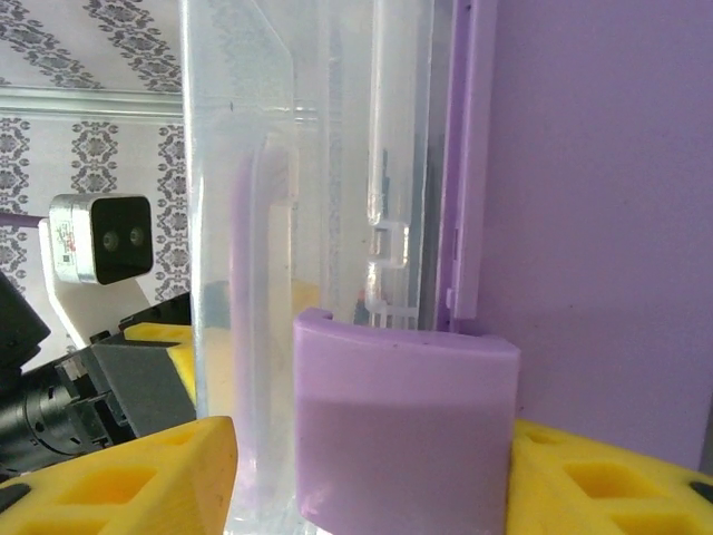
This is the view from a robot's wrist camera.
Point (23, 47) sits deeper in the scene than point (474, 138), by 18.6 in.
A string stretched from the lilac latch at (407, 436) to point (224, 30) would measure 3.8 in.
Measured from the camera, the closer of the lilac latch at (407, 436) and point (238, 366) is the lilac latch at (407, 436).
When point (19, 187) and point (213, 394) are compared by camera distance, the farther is point (19, 187).
